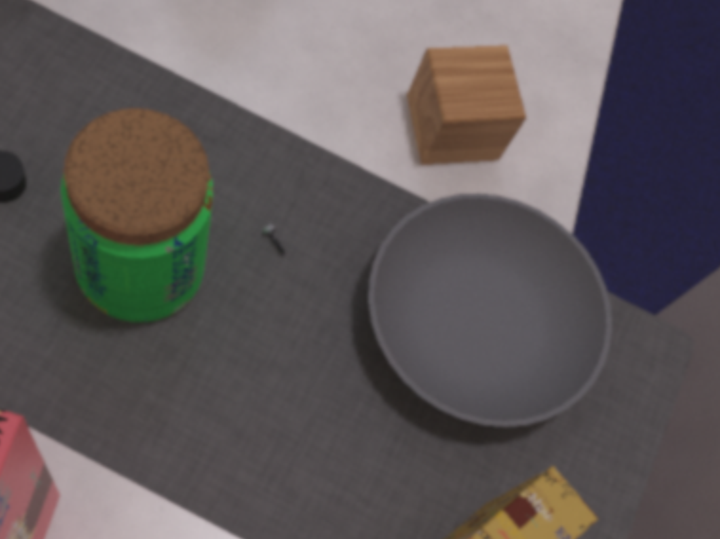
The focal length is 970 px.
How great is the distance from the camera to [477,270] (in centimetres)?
56.3

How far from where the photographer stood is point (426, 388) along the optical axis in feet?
1.68

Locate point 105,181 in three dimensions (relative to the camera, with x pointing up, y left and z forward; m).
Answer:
(0.039, 0.112, 0.425)

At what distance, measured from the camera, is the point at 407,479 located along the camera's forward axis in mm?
509

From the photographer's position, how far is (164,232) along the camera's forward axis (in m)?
0.42

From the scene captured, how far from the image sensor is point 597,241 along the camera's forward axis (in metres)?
1.52

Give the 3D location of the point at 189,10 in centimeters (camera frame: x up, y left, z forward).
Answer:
(16.0, 10.6, 60.2)

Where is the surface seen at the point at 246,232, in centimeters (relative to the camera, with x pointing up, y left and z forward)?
(2.1, 6.5, 54.9)

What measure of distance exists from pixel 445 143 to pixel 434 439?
171 mm

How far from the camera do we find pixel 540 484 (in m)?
0.42

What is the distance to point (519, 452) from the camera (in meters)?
0.53

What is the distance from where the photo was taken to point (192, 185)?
17.02 inches

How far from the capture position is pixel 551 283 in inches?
22.05
